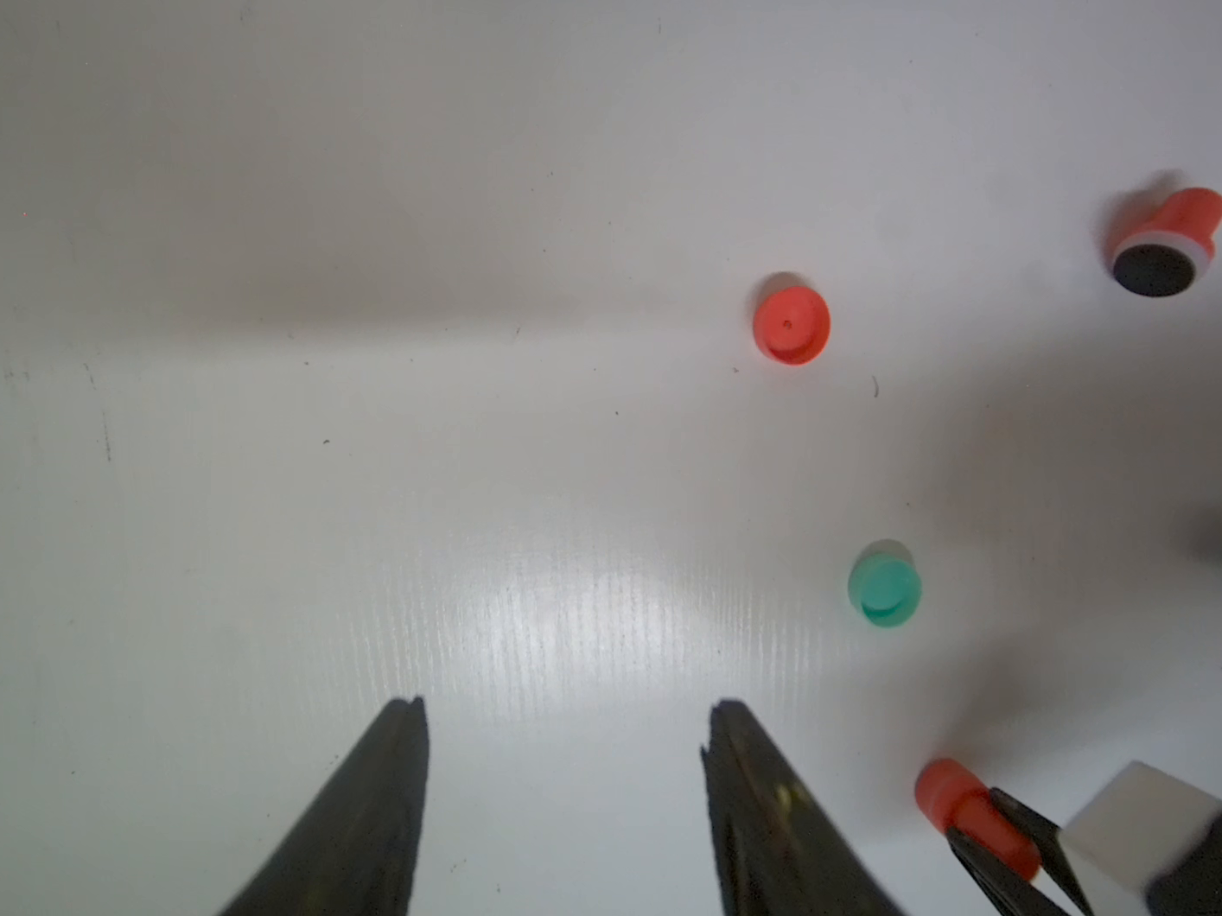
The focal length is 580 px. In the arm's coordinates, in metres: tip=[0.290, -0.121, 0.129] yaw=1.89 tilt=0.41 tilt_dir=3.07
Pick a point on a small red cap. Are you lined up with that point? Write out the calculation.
Small red cap: pixel (792, 315)
Where the gripper would land: (515, 521)
Gap right in the picture ≈ 0.101 m
Gap up in the picture ≈ 0.069 m
Picture right, in the arm's axes = (cos(yaw), sin(yaw)) = (cos(1.89), sin(1.89)) = (-0.314, 0.949)
Picture up, in the arm's axes = (-sin(yaw), cos(yaw)) = (-0.949, -0.314)
Move = gap right · picture right + gap up · picture up = 0.101 · (-0.314, 0.949) + 0.069 · (-0.949, -0.314) = (-0.097, 0.074) m
Goal = tip + move = (0.290, -0.121) + (-0.097, 0.074) = (0.193, -0.047) m
Length of the move = √((-0.097)² + 0.074²) = 0.122 m
Lined up (within 0.02 m)? 0.122 ≥ 0.02, so no
